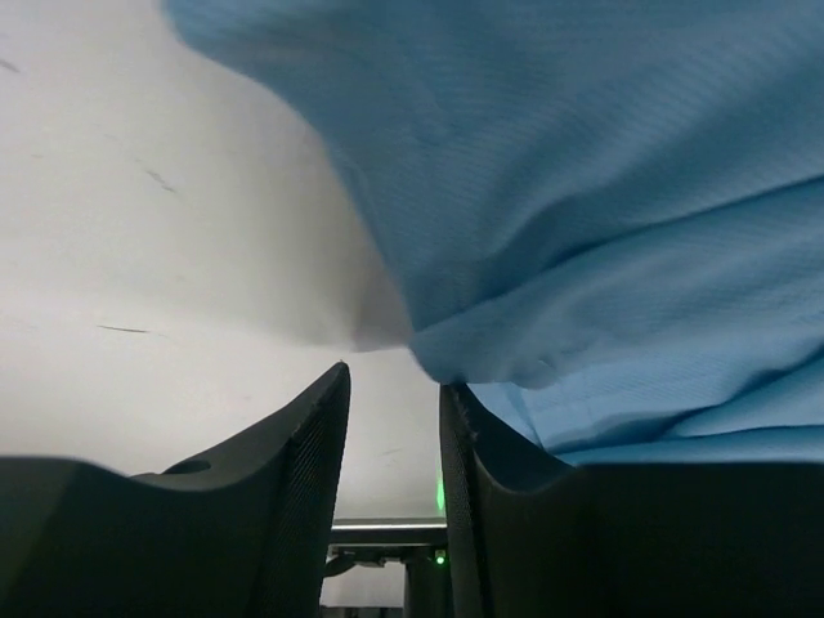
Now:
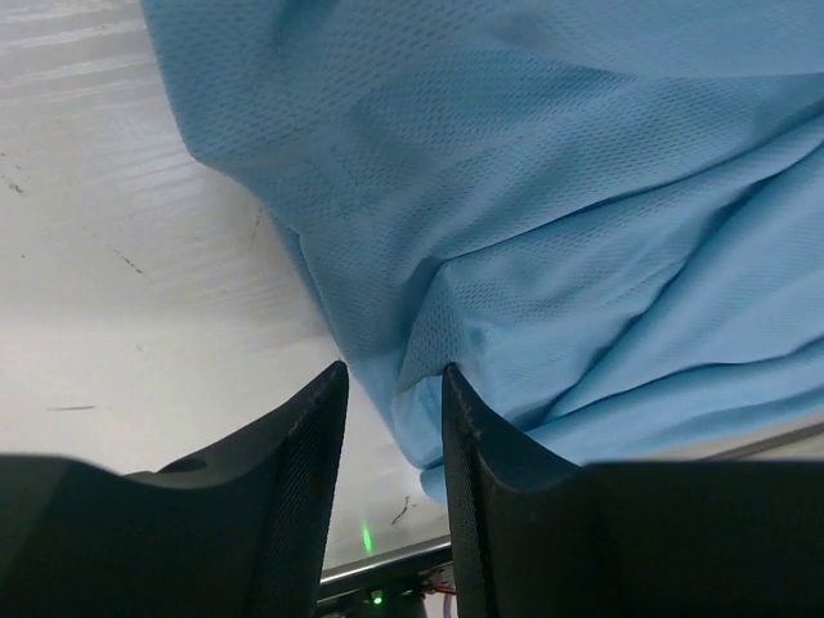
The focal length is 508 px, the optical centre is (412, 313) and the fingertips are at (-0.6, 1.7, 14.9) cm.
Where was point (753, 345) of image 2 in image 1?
out of view
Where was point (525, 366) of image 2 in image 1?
[649, 375]
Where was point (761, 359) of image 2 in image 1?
out of view
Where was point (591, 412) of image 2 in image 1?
[735, 440]
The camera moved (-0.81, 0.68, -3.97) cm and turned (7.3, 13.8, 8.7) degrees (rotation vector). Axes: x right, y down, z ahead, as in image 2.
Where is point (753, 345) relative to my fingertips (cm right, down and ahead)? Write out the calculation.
Same point in image 1: out of view, so can't triangulate
Estimated depth ~ 21.2 cm
Right of the camera ~ 14.5 cm
Down from the camera ~ 1.4 cm
From the fingertips = (right, down, depth) - fingertips = (14.5, 1.4, 21.2) - (-0.6, 1.7, 14.9) = (15.1, -0.3, 6.3) cm
Is that point where the fingertips would close? no
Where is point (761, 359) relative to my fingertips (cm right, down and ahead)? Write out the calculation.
Same point in image 1: out of view, so can't triangulate
Estimated depth ~ 22.3 cm
Right of the camera ~ 15.6 cm
Down from the camera ~ 2.1 cm
From the fingertips = (right, down, depth) - fingertips = (15.6, 2.1, 22.3) - (-0.6, 1.7, 14.9) = (16.2, 0.4, 7.4) cm
Is that point where the fingertips would close? no
